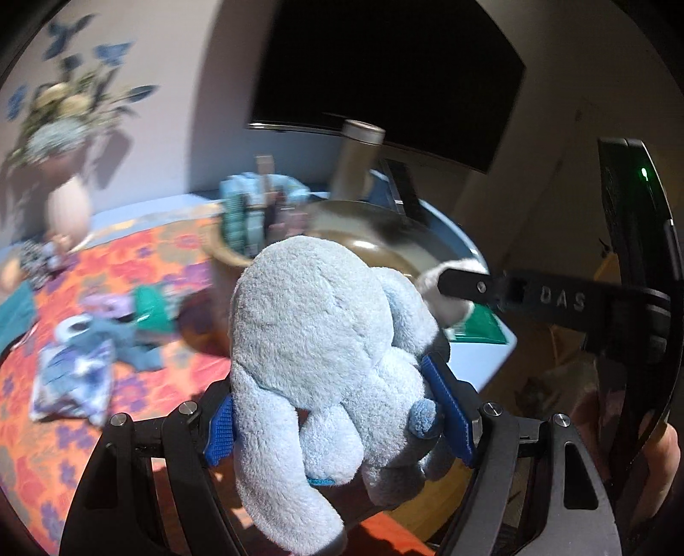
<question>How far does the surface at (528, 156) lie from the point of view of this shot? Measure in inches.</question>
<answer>49.2</answer>
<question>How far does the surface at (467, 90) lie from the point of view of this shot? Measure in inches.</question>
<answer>21.3</answer>
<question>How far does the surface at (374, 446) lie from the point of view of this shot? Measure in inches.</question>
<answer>3.5</answer>
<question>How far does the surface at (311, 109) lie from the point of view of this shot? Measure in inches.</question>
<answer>15.7</answer>
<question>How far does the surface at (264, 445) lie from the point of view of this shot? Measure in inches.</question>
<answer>3.0</answer>
